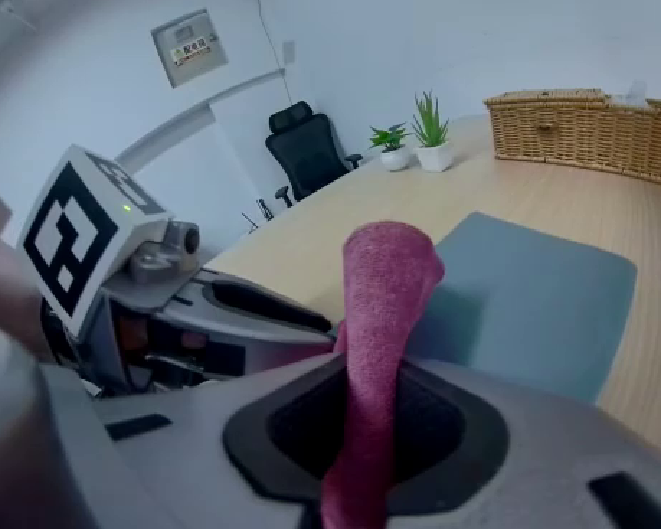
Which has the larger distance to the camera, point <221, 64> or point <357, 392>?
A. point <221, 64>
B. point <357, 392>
A
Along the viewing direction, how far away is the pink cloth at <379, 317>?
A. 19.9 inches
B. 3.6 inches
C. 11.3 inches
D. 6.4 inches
B
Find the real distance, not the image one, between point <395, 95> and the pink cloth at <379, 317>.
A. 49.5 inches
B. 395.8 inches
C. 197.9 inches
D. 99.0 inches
A
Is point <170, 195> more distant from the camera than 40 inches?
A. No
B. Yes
B
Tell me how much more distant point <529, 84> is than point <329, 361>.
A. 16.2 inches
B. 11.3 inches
B
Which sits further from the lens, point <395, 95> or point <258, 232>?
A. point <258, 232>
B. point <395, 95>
B
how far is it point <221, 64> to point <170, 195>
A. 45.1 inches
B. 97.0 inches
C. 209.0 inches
A
